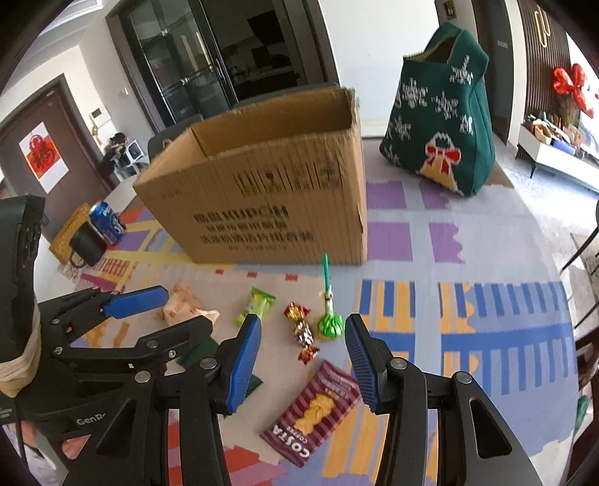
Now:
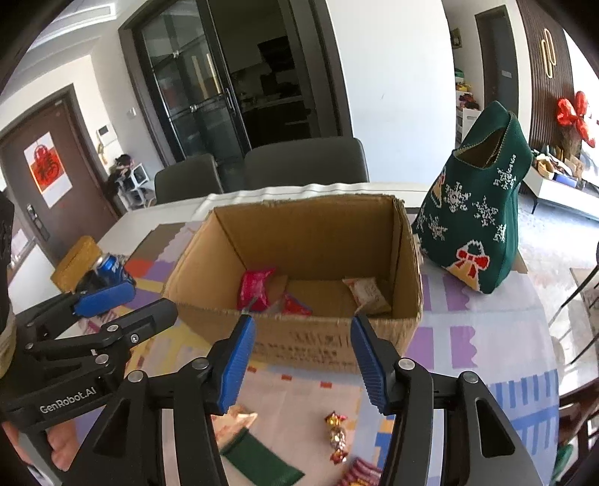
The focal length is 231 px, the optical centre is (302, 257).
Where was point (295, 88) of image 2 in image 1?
[287, 59]
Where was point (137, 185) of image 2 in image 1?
[133, 161]
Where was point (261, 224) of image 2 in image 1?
[231, 133]
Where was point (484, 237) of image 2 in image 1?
[449, 129]
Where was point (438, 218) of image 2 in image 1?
[400, 116]
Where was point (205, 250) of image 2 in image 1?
[180, 158]
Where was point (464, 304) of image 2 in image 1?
[443, 205]
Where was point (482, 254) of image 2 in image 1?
[451, 147]
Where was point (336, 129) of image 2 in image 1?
hidden
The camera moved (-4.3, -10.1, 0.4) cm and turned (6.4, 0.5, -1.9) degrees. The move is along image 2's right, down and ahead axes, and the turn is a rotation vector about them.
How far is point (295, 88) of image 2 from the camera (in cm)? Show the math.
Same point in image 1: (287, 59)
Lens distortion: too large to triangulate
Depth by eye ≈ 271.7 cm
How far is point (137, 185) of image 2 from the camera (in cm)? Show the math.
Same point in image 1: (133, 161)
Lens distortion: too large to triangulate
Depth by eye ≈ 161.1 cm
